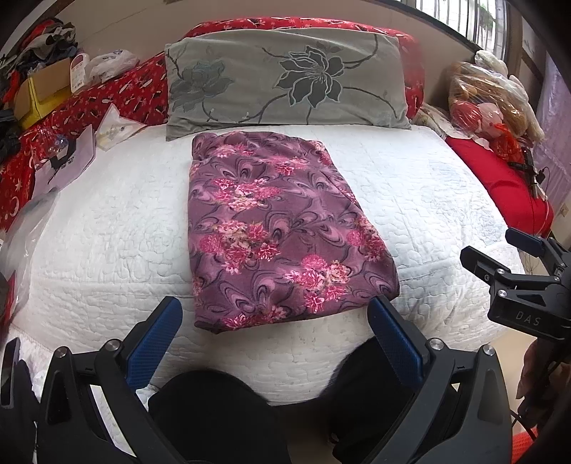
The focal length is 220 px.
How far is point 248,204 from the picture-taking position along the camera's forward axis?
0.798 ft

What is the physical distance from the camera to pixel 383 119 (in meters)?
0.48

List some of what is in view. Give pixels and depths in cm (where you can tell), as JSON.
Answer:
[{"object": "folded floral garment", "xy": [281, 228], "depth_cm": 22.1}, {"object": "pillow", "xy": [285, 78], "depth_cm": 40.9}, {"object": "clear plastic bag", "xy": [21, 232]}]

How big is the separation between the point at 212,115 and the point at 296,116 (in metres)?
0.19

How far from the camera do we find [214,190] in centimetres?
25.0

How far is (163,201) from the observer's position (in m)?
0.30

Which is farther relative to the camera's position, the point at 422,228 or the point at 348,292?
the point at 422,228

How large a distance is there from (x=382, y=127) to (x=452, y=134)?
419 mm

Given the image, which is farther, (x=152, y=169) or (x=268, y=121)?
(x=268, y=121)

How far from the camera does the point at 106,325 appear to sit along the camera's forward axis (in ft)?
0.65

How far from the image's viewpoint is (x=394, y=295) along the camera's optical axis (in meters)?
0.20

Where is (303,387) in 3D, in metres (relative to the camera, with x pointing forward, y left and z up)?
(0.219, -0.034, -0.186)

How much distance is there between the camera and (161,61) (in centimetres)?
42.4

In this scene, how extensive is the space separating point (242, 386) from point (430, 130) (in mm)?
821

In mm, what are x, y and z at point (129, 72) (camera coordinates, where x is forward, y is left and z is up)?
(437, 469, 515)

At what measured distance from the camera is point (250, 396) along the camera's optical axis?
179 mm

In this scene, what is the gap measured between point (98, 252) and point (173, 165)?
0.21m

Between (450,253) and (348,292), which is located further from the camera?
(450,253)
